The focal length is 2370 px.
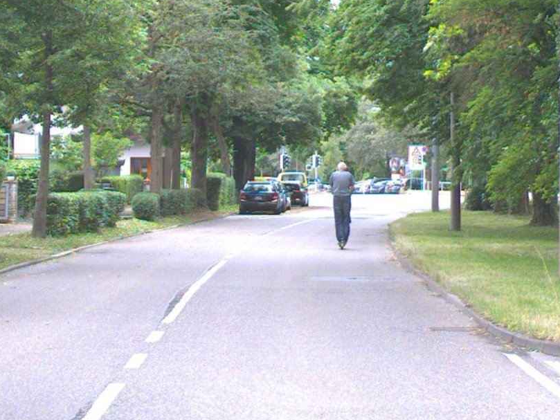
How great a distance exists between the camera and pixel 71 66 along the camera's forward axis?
50.0 m

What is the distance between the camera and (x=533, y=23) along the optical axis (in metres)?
43.0

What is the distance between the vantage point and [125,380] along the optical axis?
17947mm

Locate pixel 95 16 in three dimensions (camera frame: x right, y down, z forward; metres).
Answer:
(-3.23, -3.36, 41.39)

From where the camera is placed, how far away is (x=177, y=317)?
2587 centimetres

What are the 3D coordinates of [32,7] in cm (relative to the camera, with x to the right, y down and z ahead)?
(-437, -355, 4205)

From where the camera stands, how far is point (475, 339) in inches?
893

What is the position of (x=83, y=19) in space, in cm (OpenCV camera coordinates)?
(-345, -334, 4169)

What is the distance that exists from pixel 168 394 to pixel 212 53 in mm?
61642

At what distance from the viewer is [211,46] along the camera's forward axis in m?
78.2

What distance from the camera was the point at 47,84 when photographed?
42995mm

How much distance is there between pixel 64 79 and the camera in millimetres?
49369

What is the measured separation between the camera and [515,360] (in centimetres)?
2033
